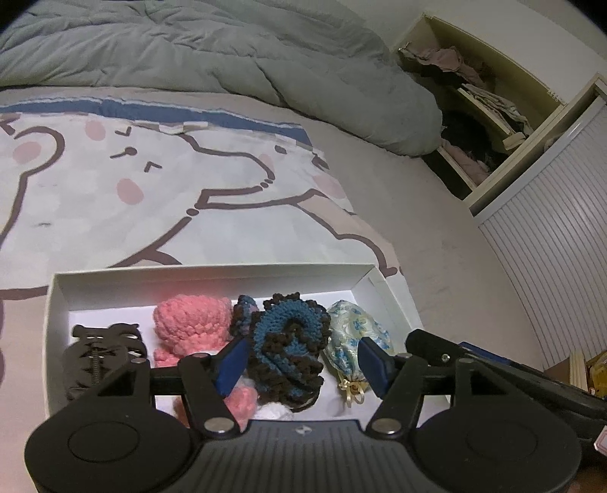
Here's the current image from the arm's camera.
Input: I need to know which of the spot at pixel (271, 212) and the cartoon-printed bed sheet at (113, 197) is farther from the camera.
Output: spot at pixel (271, 212)
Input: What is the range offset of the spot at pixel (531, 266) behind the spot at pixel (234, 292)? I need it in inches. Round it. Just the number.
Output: 20
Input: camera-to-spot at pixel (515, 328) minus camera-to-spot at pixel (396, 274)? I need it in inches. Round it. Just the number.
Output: 10
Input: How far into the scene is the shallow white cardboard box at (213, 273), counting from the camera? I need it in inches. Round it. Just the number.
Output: 8
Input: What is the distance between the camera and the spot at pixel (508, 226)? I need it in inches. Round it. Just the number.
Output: 32
